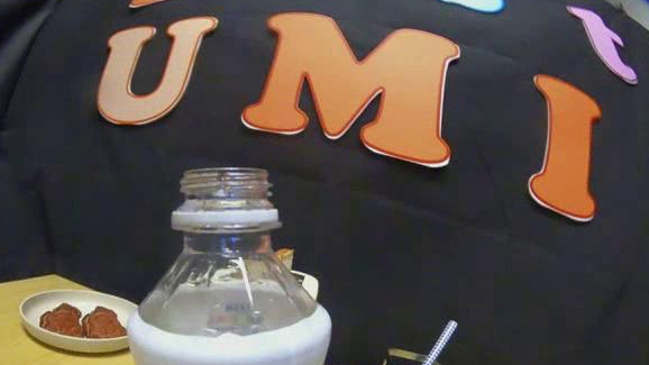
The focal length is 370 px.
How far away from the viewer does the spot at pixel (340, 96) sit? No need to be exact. 599 millimeters
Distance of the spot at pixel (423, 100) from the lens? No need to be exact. 579 millimeters
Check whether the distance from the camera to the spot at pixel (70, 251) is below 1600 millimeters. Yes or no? yes
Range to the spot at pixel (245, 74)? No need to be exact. 639 millimeters
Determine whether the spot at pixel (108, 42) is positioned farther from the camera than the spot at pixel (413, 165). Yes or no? yes
